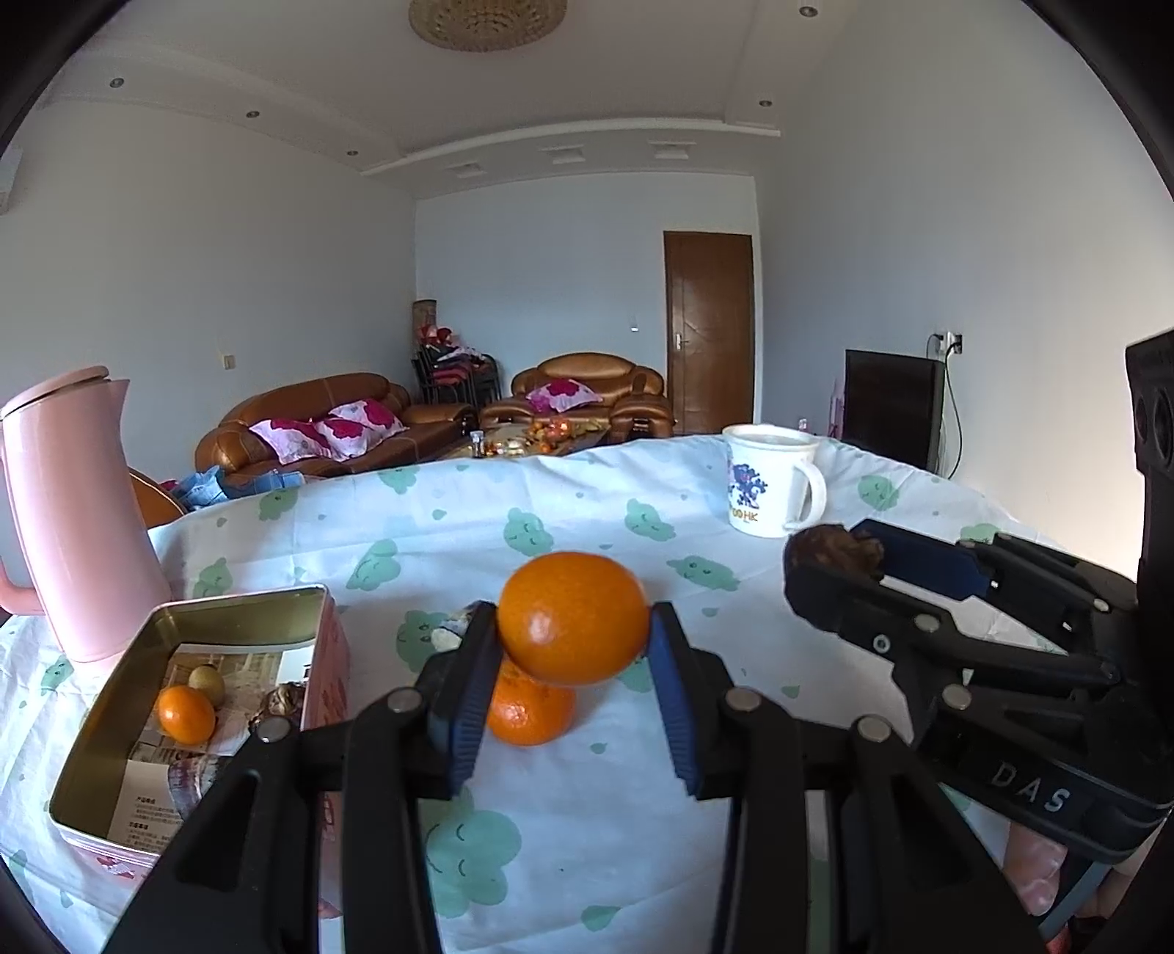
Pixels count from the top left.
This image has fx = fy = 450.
[request] check: width of the glossy orange at pixel x=572, y=614 < 2 cm? (yes/no)
[reply] no
